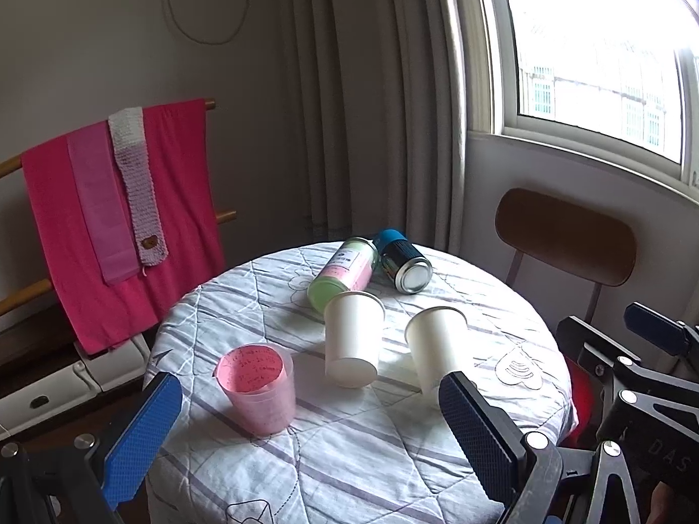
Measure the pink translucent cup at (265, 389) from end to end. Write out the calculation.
Real size ~ 8.8 cm
Edge pixels: (239, 346), (288, 425)
Size in pixels = sqrt((288 - 239)**2 + (425 - 346)**2) = 93 px
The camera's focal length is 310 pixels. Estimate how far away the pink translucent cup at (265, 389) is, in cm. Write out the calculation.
Distance from the camera = focal length * real size / size in pixels = 310 * 8.8 / 93 = 29.3 cm
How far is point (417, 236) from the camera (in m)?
1.027
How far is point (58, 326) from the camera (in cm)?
96.4
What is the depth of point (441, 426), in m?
0.254
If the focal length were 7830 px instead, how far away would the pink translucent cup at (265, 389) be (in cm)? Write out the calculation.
Distance from the camera = focal length * real size / size in pixels = 7830 * 8.8 / 93 = 740.9 cm
